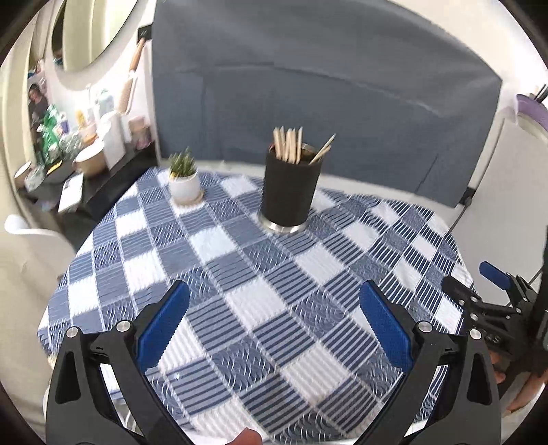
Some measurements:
Question: Under 70 cm from the camera, the potted plant located at [184, 178]?
Answer: yes

Question: Tell me if the point at [318, 297] is nearer to the camera than 20 cm.
Answer: no

Question: Depth estimate for the checked tablecloth located at [239, 308], please. Report lengths in cm.
Answer: 30.8

Question: I'm wondering how far the potted plant located at [184, 178] is from the checked tablecloth located at [239, 308]. Report lengths in cm.
Answer: 30.1

